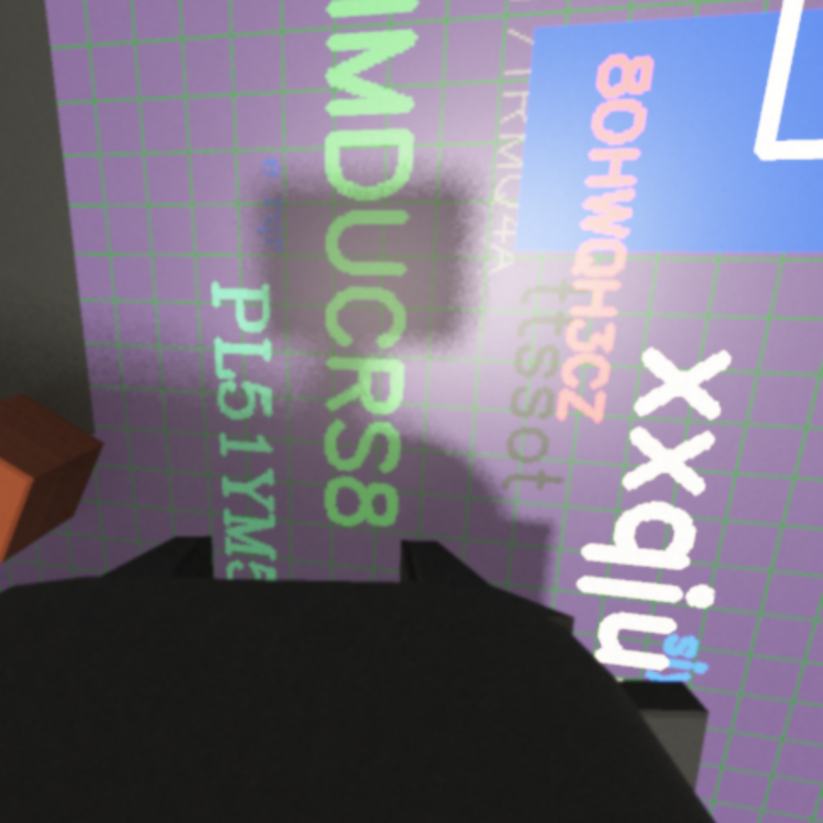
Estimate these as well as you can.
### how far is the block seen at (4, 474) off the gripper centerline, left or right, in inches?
left by 2.5

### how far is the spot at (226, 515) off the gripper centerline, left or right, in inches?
left by 0.8

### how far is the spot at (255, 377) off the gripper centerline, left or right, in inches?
left by 0.5

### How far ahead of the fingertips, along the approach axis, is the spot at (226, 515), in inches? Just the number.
0.5

